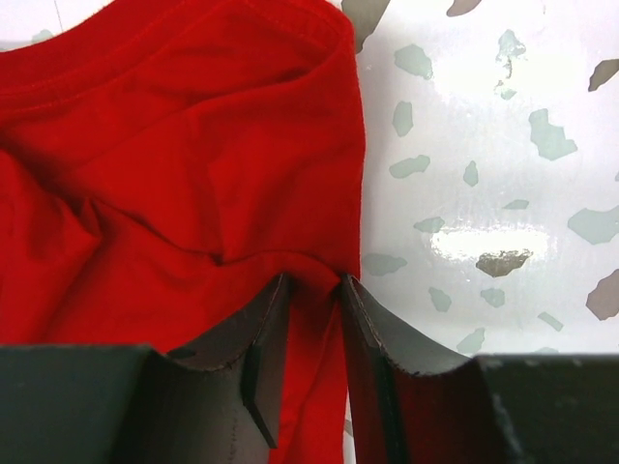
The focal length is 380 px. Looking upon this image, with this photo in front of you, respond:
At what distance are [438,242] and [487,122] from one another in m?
0.045

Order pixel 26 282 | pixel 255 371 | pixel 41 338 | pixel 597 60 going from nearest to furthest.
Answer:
pixel 255 371 < pixel 597 60 < pixel 26 282 < pixel 41 338

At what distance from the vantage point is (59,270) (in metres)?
0.150

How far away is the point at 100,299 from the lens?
0.181 metres

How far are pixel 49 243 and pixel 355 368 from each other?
0.424 feet

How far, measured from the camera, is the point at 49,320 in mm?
170

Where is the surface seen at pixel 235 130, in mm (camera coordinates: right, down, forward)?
(-31, -41, 143)

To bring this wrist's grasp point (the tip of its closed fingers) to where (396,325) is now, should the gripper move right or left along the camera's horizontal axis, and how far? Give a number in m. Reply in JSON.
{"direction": "right", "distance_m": 0.021}

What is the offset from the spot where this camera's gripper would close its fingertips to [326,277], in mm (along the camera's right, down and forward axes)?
(5, -1, 9)

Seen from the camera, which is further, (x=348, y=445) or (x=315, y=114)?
(x=348, y=445)

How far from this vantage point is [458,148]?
5.15 inches

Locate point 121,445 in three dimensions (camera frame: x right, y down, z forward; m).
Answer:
(-0.016, 0.017, 0.031)

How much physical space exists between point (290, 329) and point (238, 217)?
0.055m

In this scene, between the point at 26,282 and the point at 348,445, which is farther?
the point at 348,445

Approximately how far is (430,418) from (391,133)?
10.6 centimetres

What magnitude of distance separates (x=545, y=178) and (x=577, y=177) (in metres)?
0.010

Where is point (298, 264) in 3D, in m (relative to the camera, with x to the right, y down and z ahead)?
(-0.008, 0.011, 0.159)

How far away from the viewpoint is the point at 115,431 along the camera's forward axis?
0.099 ft

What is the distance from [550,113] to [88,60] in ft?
0.535

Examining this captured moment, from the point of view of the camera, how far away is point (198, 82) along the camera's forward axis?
13.8 centimetres

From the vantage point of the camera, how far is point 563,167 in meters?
0.127

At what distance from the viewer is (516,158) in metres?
0.129

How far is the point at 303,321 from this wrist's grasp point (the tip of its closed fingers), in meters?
0.026

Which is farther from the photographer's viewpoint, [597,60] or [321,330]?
[321,330]

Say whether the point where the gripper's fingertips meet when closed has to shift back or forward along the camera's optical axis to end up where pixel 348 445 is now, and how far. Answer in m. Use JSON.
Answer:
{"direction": "forward", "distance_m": 0.037}

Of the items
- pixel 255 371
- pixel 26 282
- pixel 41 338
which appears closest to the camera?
pixel 255 371

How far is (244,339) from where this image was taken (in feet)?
0.276
